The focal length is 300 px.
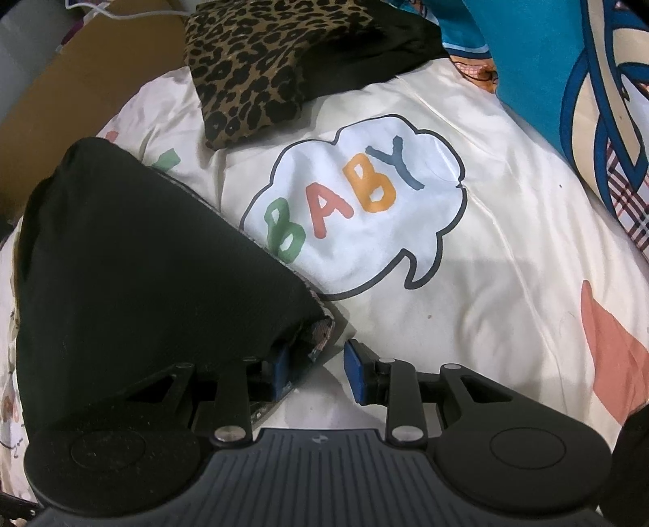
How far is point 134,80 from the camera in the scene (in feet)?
1.309

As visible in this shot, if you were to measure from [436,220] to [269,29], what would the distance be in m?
0.252

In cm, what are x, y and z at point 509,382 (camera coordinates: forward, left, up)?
(13.0, -9.9, -5.7)

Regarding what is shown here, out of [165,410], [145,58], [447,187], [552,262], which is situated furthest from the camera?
[145,58]

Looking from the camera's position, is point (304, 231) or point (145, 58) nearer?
point (304, 231)

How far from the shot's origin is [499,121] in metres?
0.188

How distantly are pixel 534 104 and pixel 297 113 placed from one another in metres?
0.187

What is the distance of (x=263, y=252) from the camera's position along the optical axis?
0.597ft

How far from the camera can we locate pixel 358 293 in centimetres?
16.9

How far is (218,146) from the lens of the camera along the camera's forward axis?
0.250m

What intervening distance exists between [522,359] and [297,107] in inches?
9.65

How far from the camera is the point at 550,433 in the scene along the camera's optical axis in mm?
48

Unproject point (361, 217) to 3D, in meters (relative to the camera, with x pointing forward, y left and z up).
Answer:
(0.189, -0.025, 0.037)

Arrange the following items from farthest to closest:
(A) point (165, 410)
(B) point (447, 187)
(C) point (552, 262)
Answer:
(B) point (447, 187) > (C) point (552, 262) > (A) point (165, 410)

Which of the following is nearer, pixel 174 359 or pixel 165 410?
pixel 165 410

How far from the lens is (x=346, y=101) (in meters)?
0.242

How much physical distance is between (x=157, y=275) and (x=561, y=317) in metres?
0.271

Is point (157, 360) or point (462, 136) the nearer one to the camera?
point (157, 360)

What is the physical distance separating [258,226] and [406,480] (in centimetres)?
18.9

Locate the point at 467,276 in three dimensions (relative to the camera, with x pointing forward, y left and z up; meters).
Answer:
(0.158, -0.083, -0.001)

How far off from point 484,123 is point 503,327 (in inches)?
6.40

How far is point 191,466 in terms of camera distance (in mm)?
45

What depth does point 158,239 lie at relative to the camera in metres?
0.213
